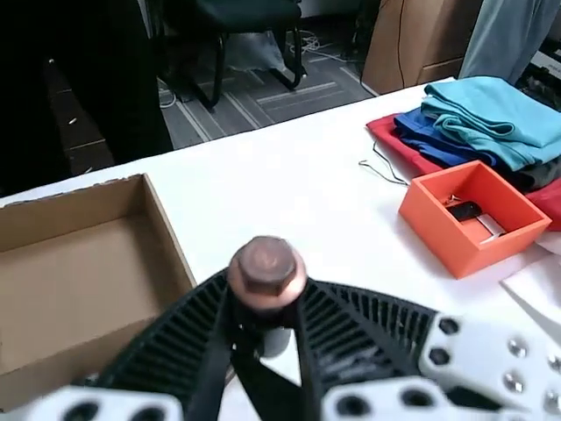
distance from camera to the point at 176,279: 358 mm
dist the point at 145,243 to the copper bolt near 266,265: 303 mm
farther from viewpoint the point at 115,157 vs the copper bolt near 266,265: the point at 115,157
